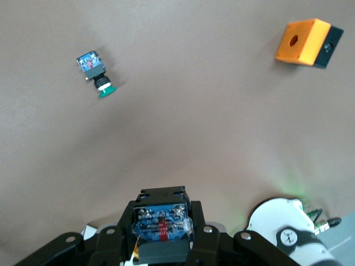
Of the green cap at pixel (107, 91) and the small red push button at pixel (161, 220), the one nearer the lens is the small red push button.
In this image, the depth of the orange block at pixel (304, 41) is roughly 39 cm.
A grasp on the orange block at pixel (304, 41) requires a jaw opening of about 10 cm.
